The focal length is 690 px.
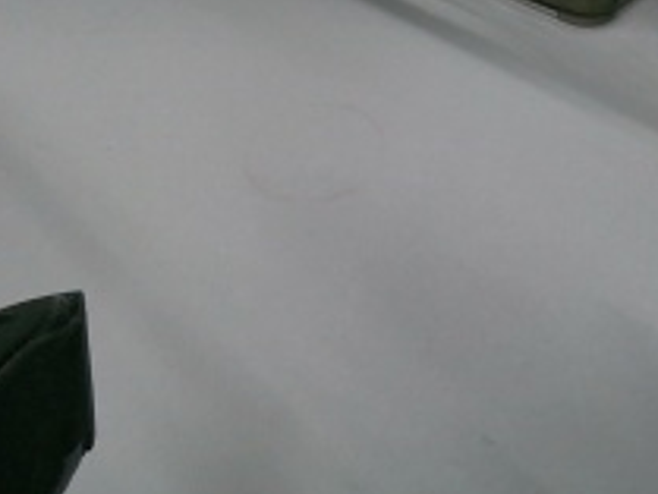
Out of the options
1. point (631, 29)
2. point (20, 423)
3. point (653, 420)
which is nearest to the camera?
point (20, 423)

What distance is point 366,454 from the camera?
0.133 metres

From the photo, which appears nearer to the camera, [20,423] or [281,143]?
[20,423]

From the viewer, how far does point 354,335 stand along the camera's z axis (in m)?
0.151

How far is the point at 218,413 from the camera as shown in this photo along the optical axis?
14.2 cm

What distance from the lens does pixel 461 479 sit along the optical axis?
0.127 metres

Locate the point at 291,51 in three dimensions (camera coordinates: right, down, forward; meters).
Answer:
(-0.012, -0.062, 0.220)

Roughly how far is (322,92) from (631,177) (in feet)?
0.295

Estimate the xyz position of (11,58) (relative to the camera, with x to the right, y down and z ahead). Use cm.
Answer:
(-10.8, -6.4, 23.7)

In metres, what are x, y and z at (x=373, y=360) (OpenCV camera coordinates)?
(0.010, 0.024, 0.146)

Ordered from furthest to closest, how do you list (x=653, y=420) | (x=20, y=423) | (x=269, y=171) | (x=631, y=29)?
(x=631, y=29) > (x=269, y=171) > (x=653, y=420) > (x=20, y=423)

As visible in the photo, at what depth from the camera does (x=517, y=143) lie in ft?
0.598

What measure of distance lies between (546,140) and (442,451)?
0.092 meters

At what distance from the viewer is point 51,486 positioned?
7.4 cm

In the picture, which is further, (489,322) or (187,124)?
(187,124)

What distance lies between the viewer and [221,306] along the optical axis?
0.160m

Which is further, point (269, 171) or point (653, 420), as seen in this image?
point (269, 171)

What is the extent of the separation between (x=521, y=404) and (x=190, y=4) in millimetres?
183

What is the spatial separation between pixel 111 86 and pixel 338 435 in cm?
14.1

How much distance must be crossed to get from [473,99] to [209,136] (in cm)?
7.6

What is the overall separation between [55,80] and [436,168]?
13.0 centimetres

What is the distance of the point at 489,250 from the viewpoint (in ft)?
0.527

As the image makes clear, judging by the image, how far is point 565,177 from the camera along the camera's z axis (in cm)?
17.3
